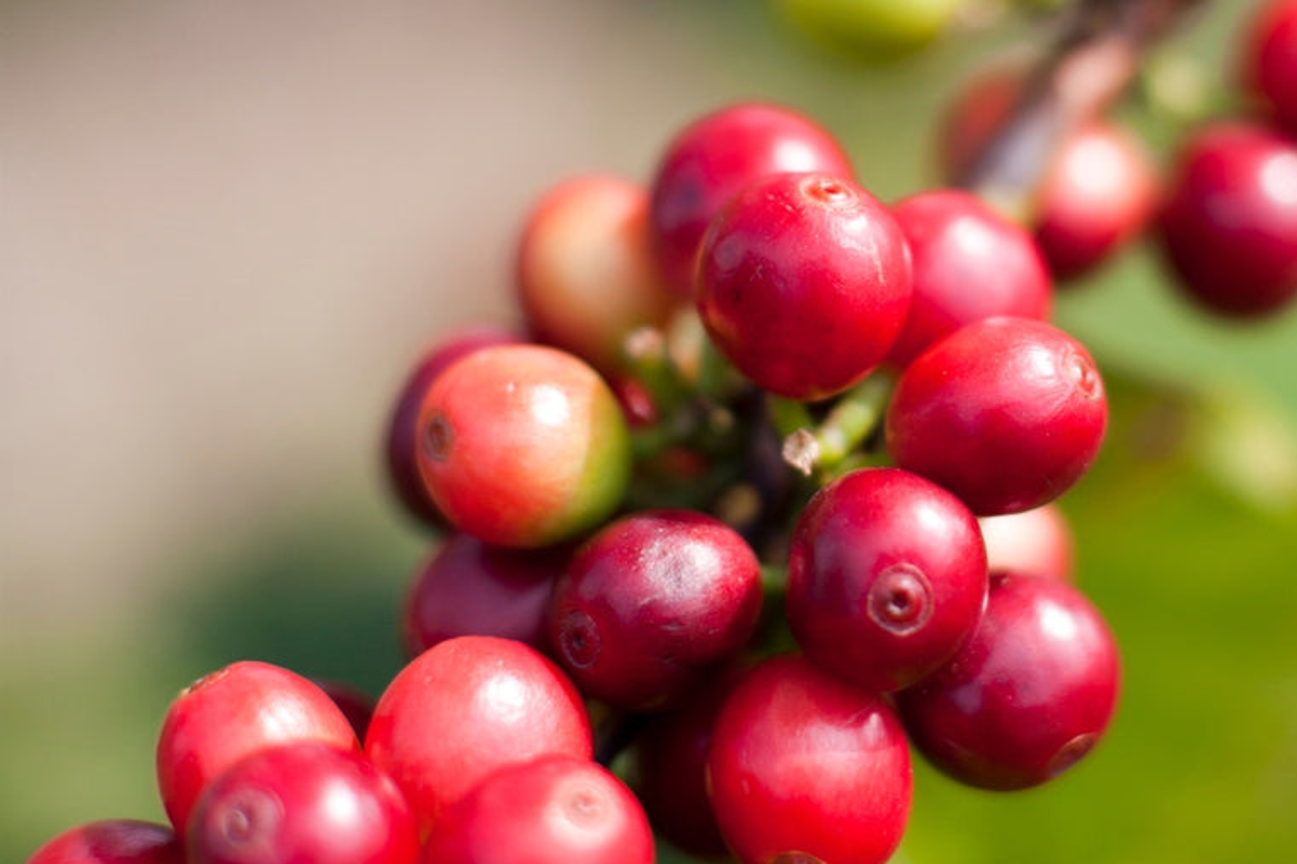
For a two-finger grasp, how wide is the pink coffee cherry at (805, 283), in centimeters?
1.4
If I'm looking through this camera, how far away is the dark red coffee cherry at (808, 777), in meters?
0.143
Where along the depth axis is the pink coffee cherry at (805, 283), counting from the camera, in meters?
0.145
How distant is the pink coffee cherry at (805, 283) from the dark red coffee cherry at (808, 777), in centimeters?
3.1
